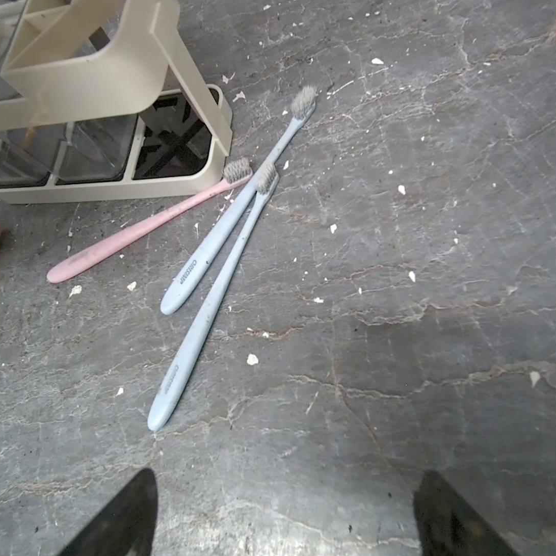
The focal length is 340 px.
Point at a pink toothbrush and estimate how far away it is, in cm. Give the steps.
Pixel: (237, 172)
Edges: (46, 277), (249, 166)
Size in pixels = √((249 − 46)² + (277 − 166)²) = 231 px
Real size ≈ 18.1 cm
Depth = focal length × real size / size in pixels = 340 × 18.1 / 231 = 26.6 cm
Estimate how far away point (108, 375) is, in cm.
24.4
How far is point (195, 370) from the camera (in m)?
0.229
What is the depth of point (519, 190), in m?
0.209
